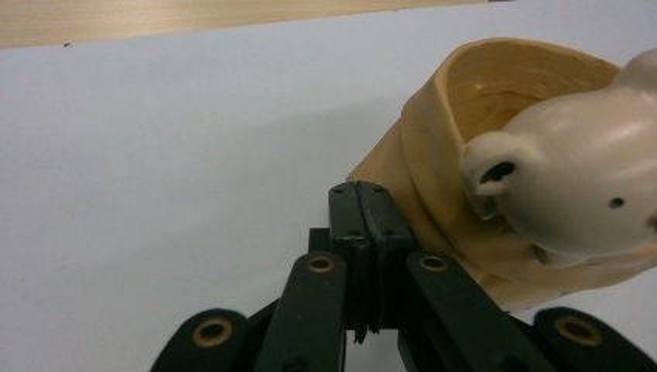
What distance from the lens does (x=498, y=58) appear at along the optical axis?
0.312ft

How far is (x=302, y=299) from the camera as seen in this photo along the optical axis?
6.0 cm

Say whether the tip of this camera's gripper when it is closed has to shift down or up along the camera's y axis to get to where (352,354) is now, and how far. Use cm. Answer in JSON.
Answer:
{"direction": "down", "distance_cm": 5.2}

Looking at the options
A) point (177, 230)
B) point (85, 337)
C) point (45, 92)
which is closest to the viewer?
point (85, 337)

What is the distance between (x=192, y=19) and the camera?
0.229 meters

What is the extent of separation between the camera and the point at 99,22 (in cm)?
21.0

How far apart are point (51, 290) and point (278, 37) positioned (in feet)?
0.552

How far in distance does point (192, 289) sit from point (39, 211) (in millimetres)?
67

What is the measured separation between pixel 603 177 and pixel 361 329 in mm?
58

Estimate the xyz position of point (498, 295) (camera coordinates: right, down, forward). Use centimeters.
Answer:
(4.4, 2.8, 8.7)

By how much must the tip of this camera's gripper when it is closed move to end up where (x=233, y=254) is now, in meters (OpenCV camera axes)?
(-0.047, 0.019, 0.018)

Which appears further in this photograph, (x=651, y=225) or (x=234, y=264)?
(x=234, y=264)

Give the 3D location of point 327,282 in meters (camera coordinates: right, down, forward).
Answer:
(0.000, 0.019, 0.065)

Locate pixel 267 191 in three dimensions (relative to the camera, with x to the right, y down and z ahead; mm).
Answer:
(-27, 2, 149)

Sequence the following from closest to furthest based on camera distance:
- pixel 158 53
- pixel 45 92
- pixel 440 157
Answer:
pixel 440 157 < pixel 45 92 < pixel 158 53

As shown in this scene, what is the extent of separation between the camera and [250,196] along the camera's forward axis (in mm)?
146

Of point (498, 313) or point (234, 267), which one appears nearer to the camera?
point (498, 313)

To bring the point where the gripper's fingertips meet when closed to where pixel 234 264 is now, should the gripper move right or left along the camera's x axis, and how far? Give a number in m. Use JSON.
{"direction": "left", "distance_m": 0.046}

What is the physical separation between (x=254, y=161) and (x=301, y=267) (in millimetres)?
94

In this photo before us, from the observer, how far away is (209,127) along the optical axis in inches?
6.34

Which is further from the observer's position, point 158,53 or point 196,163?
point 158,53

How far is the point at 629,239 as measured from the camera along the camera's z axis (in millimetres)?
61

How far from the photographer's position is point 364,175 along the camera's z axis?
0.131 metres

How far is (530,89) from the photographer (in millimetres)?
105

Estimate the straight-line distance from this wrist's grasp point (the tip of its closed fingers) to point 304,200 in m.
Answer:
0.041

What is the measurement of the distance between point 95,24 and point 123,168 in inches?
5.14

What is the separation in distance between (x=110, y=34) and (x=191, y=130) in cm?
10.7
